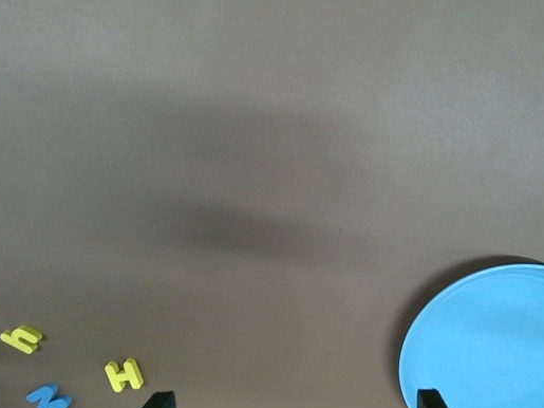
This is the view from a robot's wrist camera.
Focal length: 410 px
Prompt: I want to add a text label beside the yellow letter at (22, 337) on its side facing the gripper. Should it go to the left or right of the yellow letter? Return JSON.
Response: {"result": "right"}

Prompt: To centre the yellow letter in the frame, would a right or left pan of the camera help? Return JSON.
Response: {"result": "left"}

